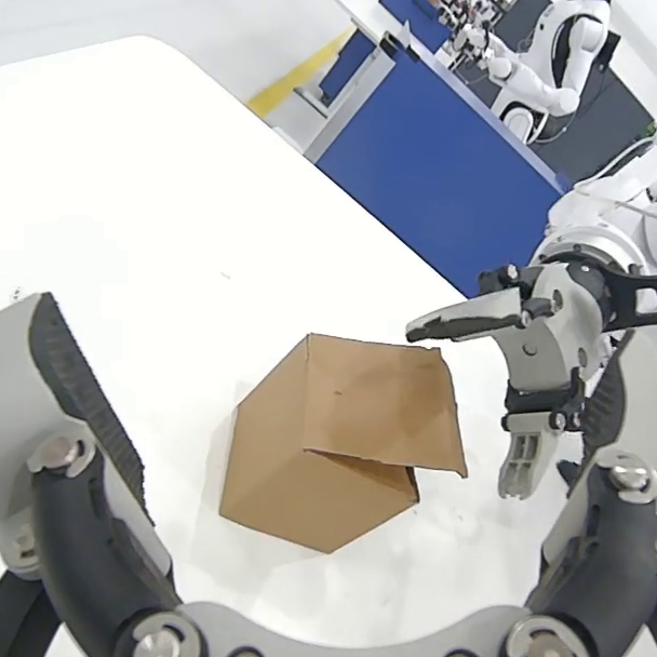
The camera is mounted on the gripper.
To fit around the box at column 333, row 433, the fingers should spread 138 mm.
